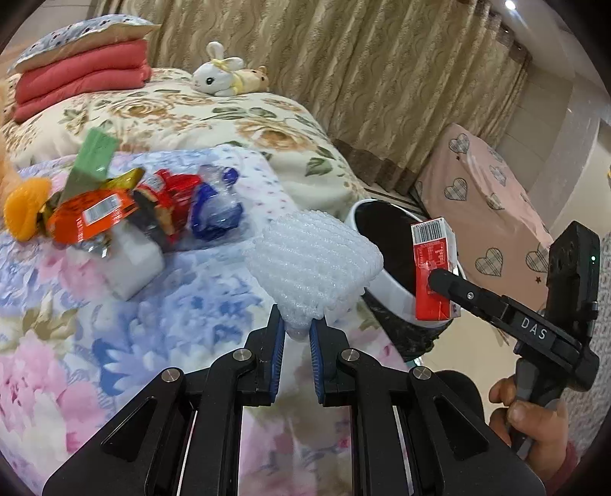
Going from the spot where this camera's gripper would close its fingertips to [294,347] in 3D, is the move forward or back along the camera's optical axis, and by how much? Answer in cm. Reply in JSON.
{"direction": "forward", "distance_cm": 4.4}

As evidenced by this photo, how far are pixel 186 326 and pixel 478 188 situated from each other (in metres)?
1.756

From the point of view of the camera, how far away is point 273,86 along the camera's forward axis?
4.104 ft

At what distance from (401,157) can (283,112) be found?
4.626 feet

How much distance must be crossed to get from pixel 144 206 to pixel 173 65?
1.552 meters

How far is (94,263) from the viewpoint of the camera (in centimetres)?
16.2

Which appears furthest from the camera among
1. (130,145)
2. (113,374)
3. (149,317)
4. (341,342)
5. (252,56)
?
(252,56)

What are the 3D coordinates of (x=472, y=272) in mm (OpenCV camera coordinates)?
(1197, 145, 1241)

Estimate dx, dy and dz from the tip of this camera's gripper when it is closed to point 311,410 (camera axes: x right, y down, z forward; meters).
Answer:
(0.013, 0.080, 0.010)

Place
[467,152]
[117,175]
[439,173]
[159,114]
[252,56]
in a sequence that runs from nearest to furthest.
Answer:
[117,175] < [159,114] < [252,56] < [467,152] < [439,173]

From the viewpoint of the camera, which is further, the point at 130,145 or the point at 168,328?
the point at 130,145

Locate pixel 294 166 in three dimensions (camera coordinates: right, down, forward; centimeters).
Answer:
(0.1, -16.9, 45.4)

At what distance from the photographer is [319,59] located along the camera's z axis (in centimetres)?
112.2

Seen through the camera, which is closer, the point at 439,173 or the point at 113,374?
the point at 113,374

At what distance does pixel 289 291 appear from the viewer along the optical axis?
4.09 inches

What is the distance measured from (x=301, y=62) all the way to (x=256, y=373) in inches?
62.55

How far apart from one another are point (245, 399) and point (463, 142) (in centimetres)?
200.3

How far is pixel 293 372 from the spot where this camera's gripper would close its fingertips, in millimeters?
63

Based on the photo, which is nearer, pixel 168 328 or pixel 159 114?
pixel 168 328

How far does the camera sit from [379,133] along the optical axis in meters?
1.524

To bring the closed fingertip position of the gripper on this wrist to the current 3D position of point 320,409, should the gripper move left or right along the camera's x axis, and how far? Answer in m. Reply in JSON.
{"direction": "right", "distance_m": 0.019}

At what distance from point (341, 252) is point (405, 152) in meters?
1.880

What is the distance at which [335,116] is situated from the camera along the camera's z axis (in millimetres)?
1410

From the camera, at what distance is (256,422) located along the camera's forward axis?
12.4 cm

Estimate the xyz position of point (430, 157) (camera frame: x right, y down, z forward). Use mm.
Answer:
(1136, -773, 1604)

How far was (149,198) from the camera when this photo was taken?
15.9cm

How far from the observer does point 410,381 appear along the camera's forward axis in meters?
0.061
